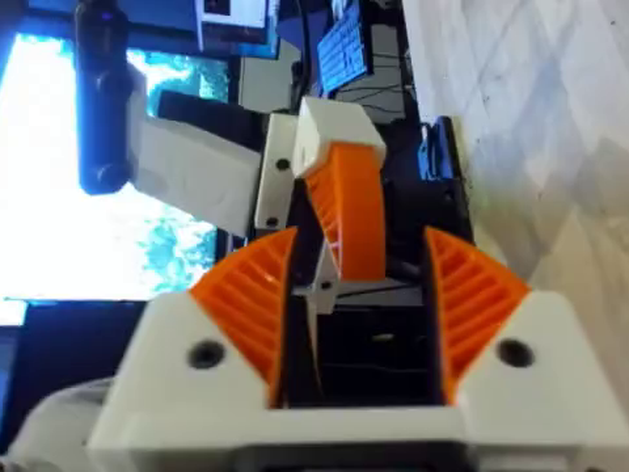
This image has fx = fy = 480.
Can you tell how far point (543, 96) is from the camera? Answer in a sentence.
That's 32 cm.
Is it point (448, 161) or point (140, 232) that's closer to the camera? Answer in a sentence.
Point (448, 161) is closest.
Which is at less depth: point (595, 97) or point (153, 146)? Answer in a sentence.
It's point (595, 97).
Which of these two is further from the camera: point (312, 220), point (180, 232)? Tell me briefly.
Looks like point (180, 232).
